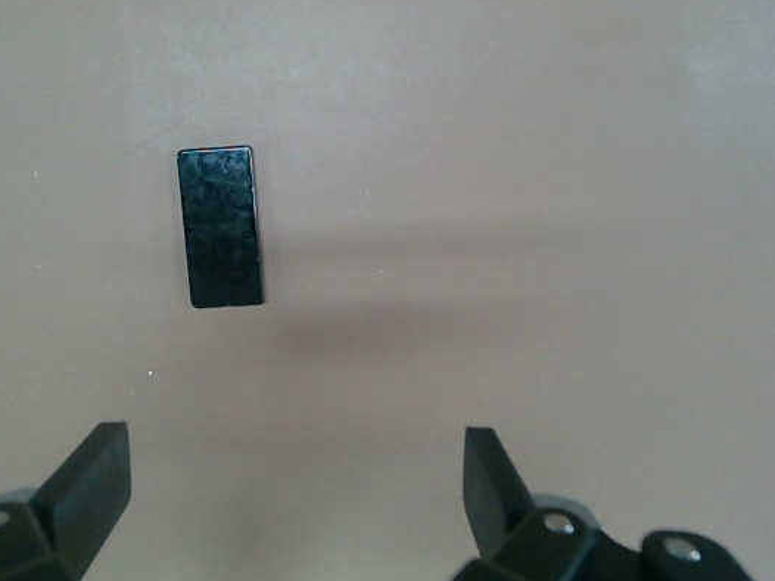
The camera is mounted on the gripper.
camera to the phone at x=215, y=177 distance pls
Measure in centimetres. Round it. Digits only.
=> 56
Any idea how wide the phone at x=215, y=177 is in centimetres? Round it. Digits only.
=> 7
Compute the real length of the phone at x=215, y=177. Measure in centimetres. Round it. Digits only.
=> 16
